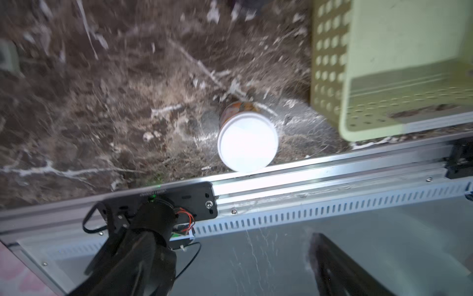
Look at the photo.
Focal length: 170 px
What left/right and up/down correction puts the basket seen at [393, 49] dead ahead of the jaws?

Right by 20.9 cm, up by 9.7 cm.

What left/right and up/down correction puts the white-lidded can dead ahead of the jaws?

Right by 1.7 cm, up by 1.4 cm.

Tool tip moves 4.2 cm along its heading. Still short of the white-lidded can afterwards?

Yes.

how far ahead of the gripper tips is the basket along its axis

18.2 cm.

